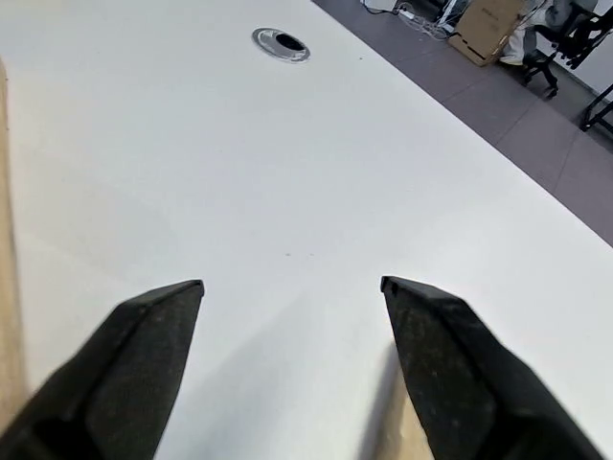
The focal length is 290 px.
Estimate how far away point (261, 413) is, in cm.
12.5
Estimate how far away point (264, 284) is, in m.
0.156
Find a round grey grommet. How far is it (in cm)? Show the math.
Position in the image: (278, 43)
Opposite edges: (253, 32), (308, 58)
Apparent size = √((308 − 253)² + (58 − 32)²) = 61 px
True size ≈ 5.9 cm
Depth = focal length × true size / apparent size = 290 × 5.9 / 61 = 28.0 cm
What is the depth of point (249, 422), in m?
0.122
